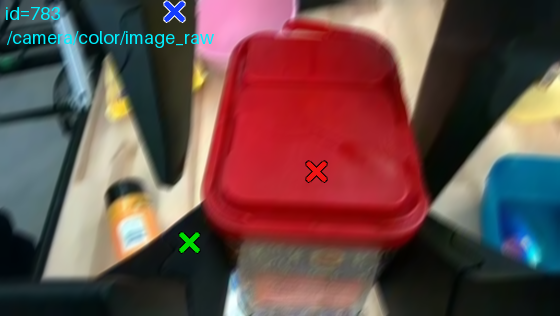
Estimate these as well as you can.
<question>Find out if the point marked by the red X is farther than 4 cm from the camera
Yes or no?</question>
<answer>Yes</answer>
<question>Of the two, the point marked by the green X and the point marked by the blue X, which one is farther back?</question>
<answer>The point marked by the blue X</answer>
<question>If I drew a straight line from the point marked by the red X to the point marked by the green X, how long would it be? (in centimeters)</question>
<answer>2.9 cm</answer>
